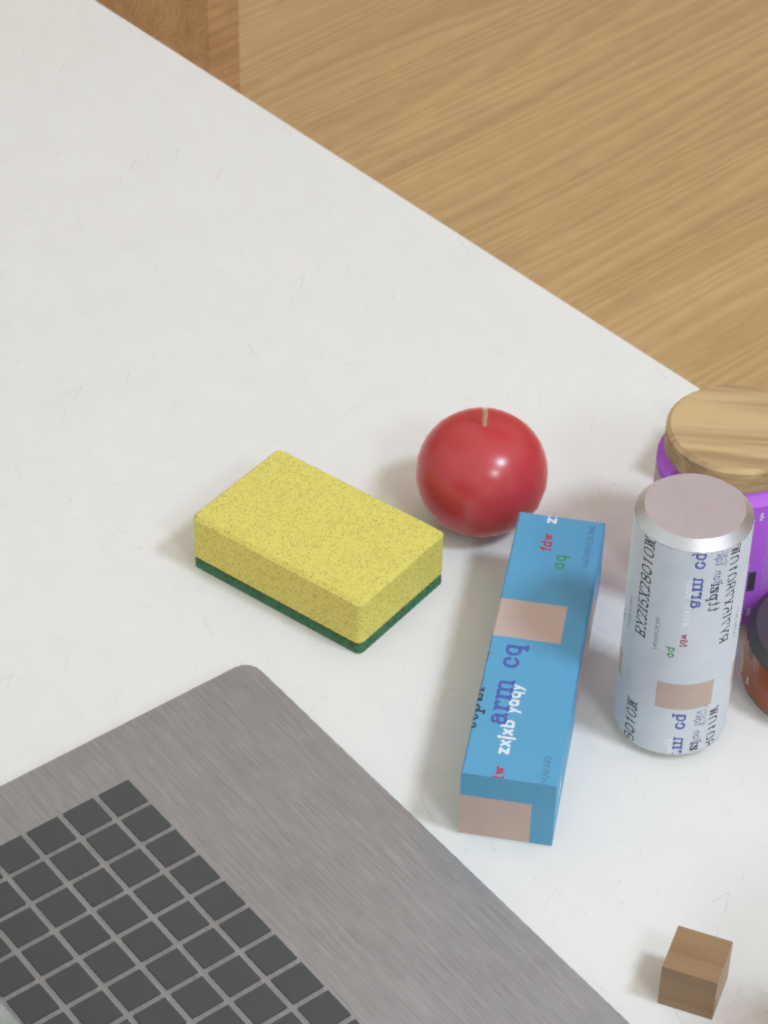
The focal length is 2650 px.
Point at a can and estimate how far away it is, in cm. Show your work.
Location: (682, 612)
Edge pixels: (624, 605), (739, 622)
Span in pixels = √((739 − 624)² + (622 − 605)²) = 116 px
Real span ≈ 5.2 cm
Distance = focal length × real span / span in pixels = 2650 × 5.2 / 116 = 118.8 cm
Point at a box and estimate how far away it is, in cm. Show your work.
Location: (532, 681)
Edge pixels: (484, 669), (580, 686)
Span in pixels = √((580 − 484)² + (686 − 669)²) = 97 px
Real span ≈ 4.5 cm
Distance = focal length × real span / span in pixels = 2650 × 4.5 / 97 = 122.9 cm
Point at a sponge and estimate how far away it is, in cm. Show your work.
Location: (318, 550)
Edge pixels: (219, 495), (418, 603)
Span in pixels = √((418 − 219)² + (603 − 495)²) = 226 px
Real span ≈ 11.4 cm
Distance = focal length × real span / span in pixels = 2650 × 11.4 / 226 = 133.7 cm
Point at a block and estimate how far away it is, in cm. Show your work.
Location: (695, 972)
Edge pixels: (682, 1010), (706, 934)
Span in pixels = √((706 − 682)² + (1010 − 934)²) = 80 px
Real span ≈ 3.4 cm
Distance = focal length × real span / span in pixels = 2650 × 3.4 / 80 = 112.6 cm
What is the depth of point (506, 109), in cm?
312.1
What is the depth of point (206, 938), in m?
1.137
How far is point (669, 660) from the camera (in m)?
1.199
